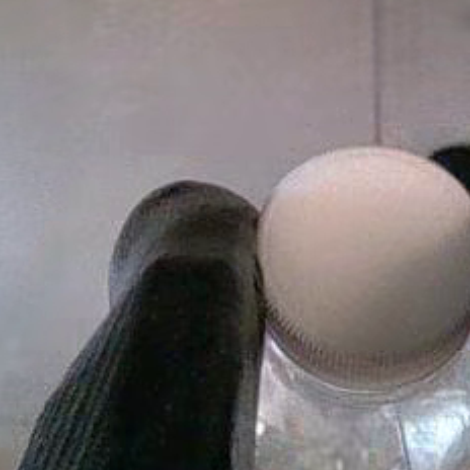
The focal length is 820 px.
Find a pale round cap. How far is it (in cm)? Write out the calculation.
Pixel: (369, 229)
Edge pixels: (370, 148), (370, 389)
Apparent span = 389 − 148 = 241 px
Real span ≈ 2.7 cm
Distance = focal length × real span / apparent span = 820 × 2.7 / 241 = 9.2 cm
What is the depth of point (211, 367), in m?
0.064
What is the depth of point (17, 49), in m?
0.690
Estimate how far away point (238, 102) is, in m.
0.657
